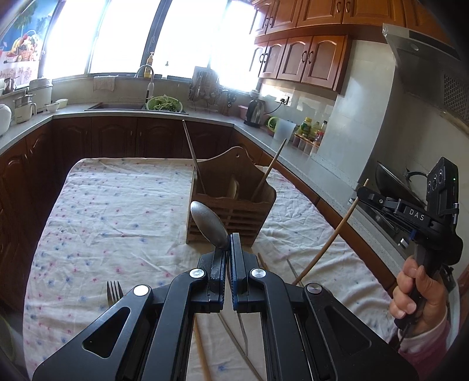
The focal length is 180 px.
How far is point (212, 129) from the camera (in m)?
1.302
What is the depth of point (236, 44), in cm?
153.7
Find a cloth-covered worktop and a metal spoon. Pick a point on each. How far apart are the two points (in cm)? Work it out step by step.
Cloth-covered worktop: at (117, 205), depth: about 36.9 cm
Metal spoon: at (209, 223), depth: about 10.0 cm
Difference in the image plane: about 24.3 cm
Depth difference = 36.9 - 10.0 = 26.9 cm
Straight-line distance = sqrt(difference in the image plane^2 + depth difference^2) = sqrt(24.3^2 + 26.9^2) = 36.3 cm
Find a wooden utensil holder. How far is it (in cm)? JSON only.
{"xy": [234, 211], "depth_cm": 31.6}
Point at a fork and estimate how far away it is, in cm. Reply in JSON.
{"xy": [114, 292], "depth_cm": 20.4}
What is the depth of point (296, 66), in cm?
102.7
